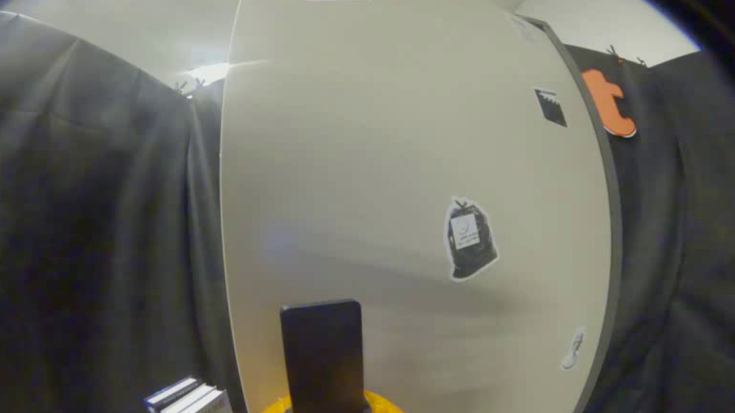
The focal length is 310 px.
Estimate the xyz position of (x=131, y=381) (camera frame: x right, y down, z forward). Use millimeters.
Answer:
(-591, 466, 490)

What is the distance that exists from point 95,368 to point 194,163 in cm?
72.4

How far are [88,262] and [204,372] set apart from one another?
520 mm

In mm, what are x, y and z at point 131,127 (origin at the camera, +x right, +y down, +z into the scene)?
(-648, -309, 685)

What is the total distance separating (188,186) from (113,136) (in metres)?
0.31

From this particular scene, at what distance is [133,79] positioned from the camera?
68.5 cm

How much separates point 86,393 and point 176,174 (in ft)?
2.51

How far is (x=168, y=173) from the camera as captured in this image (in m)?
0.81

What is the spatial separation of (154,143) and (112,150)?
0.530 ft

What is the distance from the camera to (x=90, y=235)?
20.53 inches

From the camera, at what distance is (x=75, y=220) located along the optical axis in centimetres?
48.6

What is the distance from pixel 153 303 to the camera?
654 millimetres

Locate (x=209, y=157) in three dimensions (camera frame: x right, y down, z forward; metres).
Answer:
(-0.468, -0.193, 0.861)

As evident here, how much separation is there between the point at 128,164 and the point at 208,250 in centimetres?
37.7

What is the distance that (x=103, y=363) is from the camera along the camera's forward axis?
17.31 inches

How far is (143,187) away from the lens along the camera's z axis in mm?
708

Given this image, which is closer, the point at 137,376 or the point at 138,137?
the point at 137,376

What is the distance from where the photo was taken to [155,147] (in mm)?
770

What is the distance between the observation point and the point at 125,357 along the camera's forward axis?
0.51m
